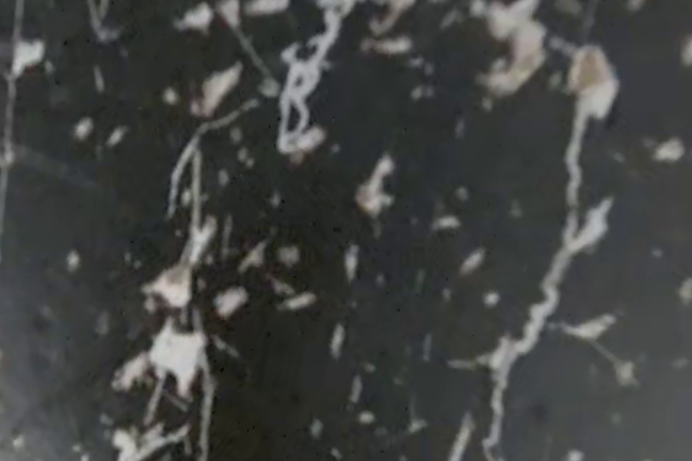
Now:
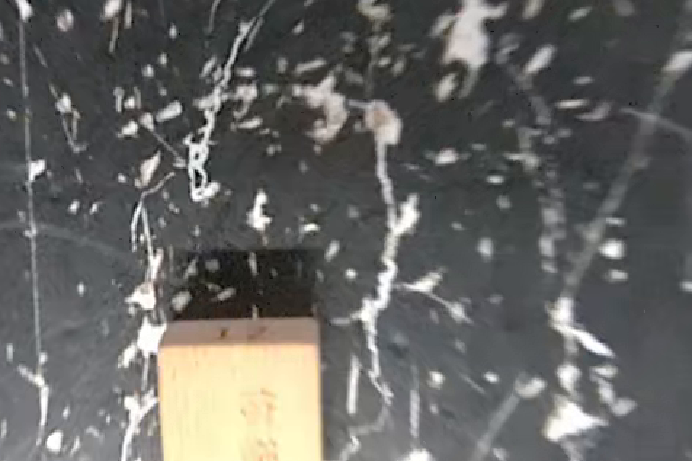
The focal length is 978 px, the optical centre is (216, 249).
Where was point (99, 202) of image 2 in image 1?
[126, 128]
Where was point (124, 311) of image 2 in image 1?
[137, 305]
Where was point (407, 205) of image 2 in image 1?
[596, 212]
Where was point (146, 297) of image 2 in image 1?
[176, 288]
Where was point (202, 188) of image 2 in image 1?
[298, 134]
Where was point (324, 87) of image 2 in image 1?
[520, 10]
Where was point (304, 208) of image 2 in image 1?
[446, 192]
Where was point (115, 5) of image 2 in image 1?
out of view
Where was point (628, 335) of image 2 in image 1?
out of view
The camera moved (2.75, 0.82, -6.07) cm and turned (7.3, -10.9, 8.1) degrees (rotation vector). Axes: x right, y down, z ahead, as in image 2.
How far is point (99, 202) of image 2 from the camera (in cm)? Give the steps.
In image 1: (126, 128)
Lens distortion: small, but non-square pixels can throw off triangulation
Estimated depth: about 15.6 cm
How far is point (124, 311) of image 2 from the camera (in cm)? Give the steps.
In image 1: (137, 305)
Lens distortion: small
Corrected for the turn = (137, 305) rotated by (-7.3, 10.9, -8.1) degrees = (341, 430)
Disparity in x = 341 - 124 = 217 px
Pixels from centre = 341 - 216 = 125 px
Depth = (focal length * move right - pixels from centre * move ahead) / disparity = (978 * 2.75 - 125 * (-6.07)) / 217 = (2689.5 - (-758.75)) / 217 = 3448.25 / 217 = 15.9 cm
